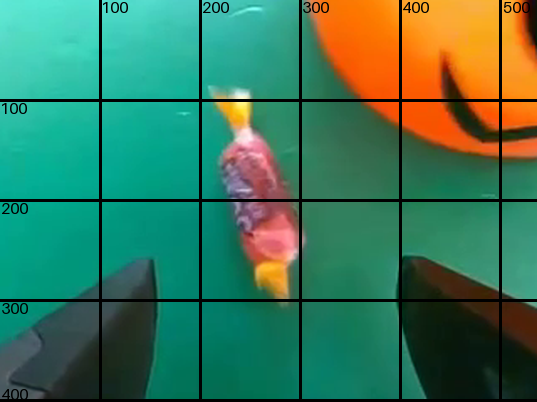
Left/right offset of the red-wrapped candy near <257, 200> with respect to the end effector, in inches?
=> 0.2 in to the left
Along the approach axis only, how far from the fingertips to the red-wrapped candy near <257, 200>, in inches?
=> 1.3 in
